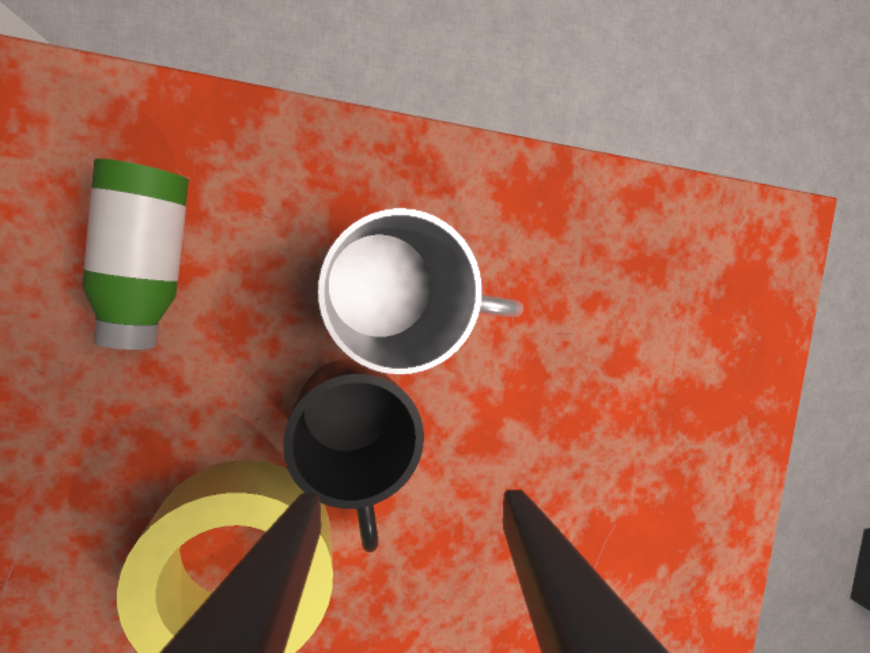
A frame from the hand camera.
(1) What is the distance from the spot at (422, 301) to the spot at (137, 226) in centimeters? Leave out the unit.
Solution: 17
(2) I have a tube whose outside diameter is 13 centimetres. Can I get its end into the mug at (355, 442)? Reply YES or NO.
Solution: NO
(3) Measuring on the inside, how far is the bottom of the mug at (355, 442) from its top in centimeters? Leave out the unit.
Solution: 6
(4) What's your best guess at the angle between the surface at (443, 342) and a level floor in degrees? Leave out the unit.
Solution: 88
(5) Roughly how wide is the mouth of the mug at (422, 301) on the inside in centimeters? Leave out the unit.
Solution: 7
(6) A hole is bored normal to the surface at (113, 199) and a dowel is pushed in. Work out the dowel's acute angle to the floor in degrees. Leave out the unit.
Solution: 76
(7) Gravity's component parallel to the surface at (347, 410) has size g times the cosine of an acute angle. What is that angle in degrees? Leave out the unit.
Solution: 90
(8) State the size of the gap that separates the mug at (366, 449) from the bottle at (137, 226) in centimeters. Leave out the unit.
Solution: 8
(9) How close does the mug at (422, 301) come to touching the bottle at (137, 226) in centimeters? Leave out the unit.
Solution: 8
